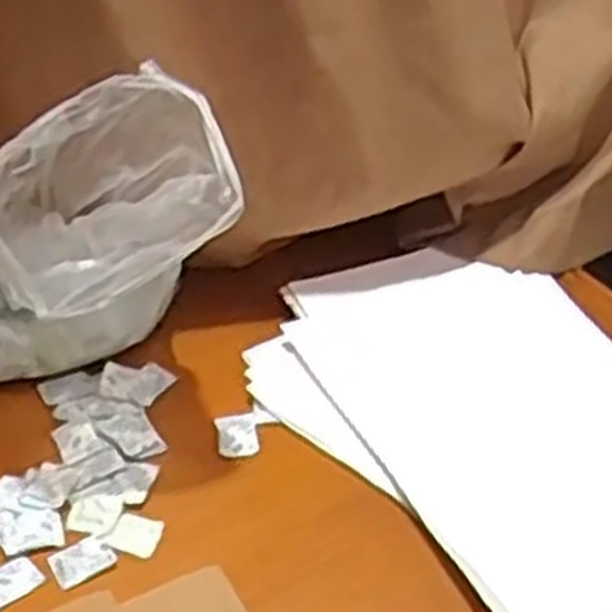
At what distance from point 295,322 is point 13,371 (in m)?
0.225

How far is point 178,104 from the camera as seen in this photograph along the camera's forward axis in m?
0.681

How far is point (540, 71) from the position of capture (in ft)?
3.157

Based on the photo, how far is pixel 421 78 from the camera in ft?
2.752

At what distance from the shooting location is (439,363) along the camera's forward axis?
88.3cm

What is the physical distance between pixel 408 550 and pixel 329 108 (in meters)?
0.330

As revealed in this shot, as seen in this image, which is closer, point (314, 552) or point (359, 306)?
point (314, 552)

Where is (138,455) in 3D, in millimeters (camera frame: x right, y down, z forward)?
(-122, 109, 786)

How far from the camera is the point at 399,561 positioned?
2.354 ft

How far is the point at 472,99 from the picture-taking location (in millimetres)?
874

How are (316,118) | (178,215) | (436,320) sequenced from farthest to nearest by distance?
(436,320) → (316,118) → (178,215)

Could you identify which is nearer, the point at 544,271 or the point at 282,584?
the point at 282,584

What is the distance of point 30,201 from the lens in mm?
816

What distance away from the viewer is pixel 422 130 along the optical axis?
0.857 m

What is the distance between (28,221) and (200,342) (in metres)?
0.170

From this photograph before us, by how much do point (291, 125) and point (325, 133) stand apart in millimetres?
27

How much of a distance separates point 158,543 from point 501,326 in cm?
35.2

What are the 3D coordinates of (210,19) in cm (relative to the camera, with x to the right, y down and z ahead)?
(-6.4, -19.5, 75.6)

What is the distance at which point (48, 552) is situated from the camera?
2.371 ft

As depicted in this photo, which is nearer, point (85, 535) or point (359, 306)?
point (85, 535)

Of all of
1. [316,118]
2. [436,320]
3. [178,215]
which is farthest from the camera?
[436,320]

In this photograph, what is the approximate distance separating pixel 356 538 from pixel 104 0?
0.395m

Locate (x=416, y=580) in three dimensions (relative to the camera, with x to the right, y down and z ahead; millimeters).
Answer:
(74, 183, 704)
